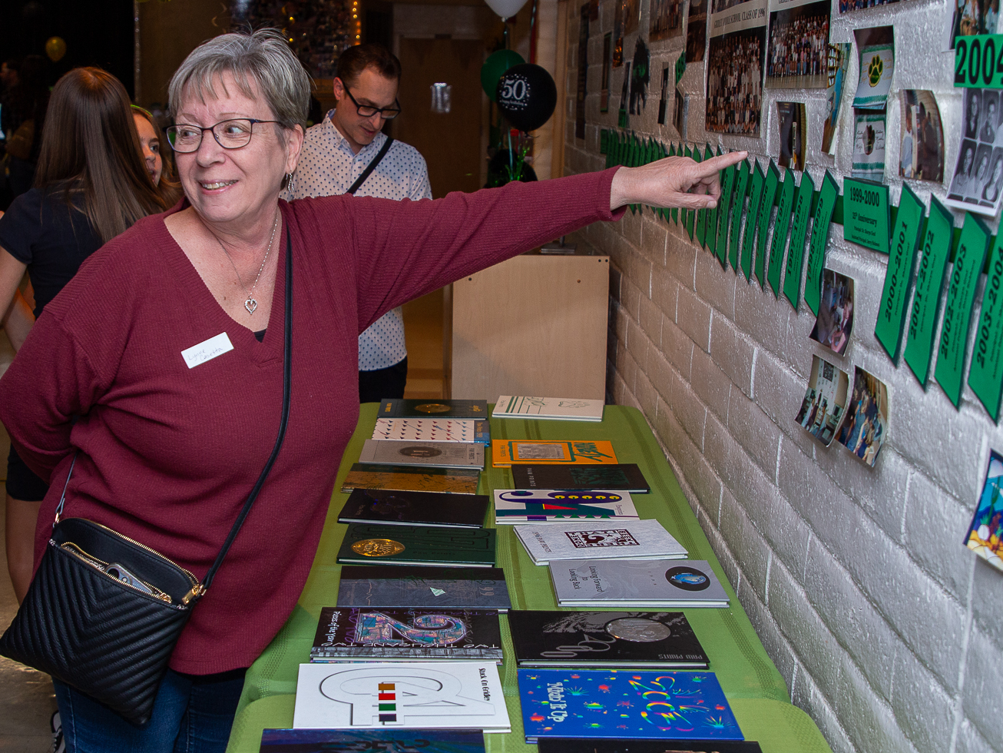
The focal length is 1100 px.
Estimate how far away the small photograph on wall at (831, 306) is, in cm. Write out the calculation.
Edges: (841, 273), (827, 347)
Real size ≈ 9.3 cm
Size in pixels = √((841 − 827)² + (347 − 273)²) = 75 px
Distance from the camera = focal length × real size ÷ size in pixels = 1100 × 9.3 ÷ 75 = 136.4 cm
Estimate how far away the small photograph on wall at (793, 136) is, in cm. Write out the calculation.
Edges: (790, 102), (793, 169)
Real size ≈ 9.4 cm
Size in pixels = √((793 − 790)² + (169 − 102)²) = 67 px
Distance from the camera = focal length × real size ÷ size in pixels = 1100 × 9.4 ÷ 67 = 154.3 cm
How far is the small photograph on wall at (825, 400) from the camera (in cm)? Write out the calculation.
Edges: (834, 365), (813, 436)
Real size ≈ 9.4 cm
Size in pixels = √((834 − 813)² + (436 − 365)²) = 74 px
Distance from the camera = focal length × real size ÷ size in pixels = 1100 × 9.4 ÷ 74 = 139.7 cm
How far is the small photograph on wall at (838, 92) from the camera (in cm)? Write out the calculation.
Edges: (841, 42), (831, 155)
Real size ≈ 14.0 cm
Size in pixels = √((841 − 831)² + (155 − 42)²) = 113 px
Distance from the camera = focal length × real size ÷ size in pixels = 1100 × 14.0 ÷ 113 = 136.3 cm
